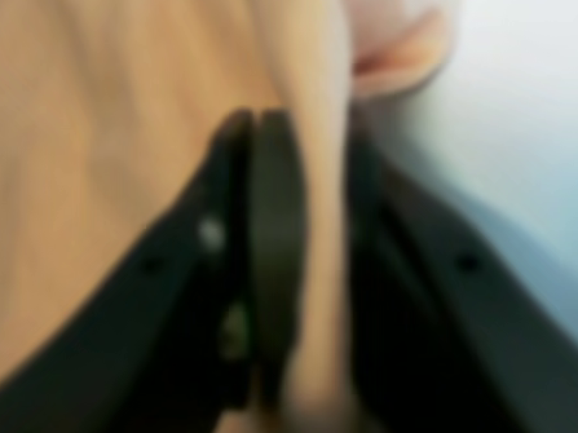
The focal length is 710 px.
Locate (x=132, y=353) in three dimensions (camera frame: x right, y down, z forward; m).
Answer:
(-0.015, 0.013, 0.071)

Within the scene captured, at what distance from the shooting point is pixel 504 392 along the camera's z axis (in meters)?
0.064

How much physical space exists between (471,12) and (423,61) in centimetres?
1.3

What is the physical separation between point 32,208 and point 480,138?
99 mm

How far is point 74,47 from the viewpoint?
0.159 m

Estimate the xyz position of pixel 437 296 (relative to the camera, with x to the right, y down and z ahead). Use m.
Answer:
(0.017, 0.009, 0.079)

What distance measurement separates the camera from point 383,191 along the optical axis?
97 millimetres

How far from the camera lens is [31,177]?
0.531 feet

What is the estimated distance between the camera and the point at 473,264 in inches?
3.30

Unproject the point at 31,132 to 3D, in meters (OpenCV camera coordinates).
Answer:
(-0.058, -0.019, 0.162)

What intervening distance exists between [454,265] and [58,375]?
0.145ft

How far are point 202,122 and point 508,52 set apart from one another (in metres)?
0.061

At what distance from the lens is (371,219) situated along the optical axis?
9.3cm

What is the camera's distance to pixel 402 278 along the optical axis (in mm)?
85

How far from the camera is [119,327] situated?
75 millimetres

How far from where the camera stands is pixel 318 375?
93 millimetres

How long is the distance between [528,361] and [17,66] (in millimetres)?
138
